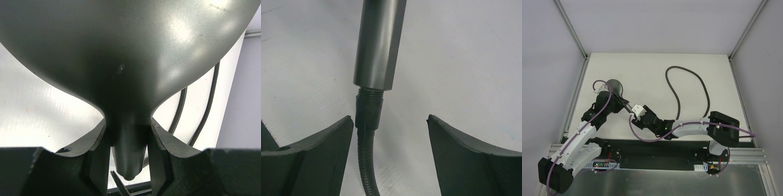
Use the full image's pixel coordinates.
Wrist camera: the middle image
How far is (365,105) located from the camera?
0.119 metres

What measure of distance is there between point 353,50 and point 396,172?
195 mm

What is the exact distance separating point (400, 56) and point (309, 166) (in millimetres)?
232

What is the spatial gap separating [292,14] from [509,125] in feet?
1.371

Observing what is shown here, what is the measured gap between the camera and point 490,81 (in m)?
0.307

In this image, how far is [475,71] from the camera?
0.998 ft

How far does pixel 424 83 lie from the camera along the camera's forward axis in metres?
0.270

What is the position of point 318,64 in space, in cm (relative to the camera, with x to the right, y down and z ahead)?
(-10.8, -5.2, 23.4)

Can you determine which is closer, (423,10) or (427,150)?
(427,150)

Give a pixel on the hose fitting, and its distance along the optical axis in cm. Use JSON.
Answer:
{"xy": [368, 110], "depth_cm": 12.0}

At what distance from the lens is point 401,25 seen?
116 millimetres

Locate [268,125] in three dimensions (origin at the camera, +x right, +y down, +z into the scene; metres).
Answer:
(-0.157, 0.032, 0.199)

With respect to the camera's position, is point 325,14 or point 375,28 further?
point 325,14

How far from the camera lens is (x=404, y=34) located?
0.939 ft

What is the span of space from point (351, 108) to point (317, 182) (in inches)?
6.07

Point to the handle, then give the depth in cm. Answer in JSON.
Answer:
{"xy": [379, 44], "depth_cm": 10.9}

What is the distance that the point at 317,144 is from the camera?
82 millimetres

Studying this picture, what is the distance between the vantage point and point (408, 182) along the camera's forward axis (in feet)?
0.733
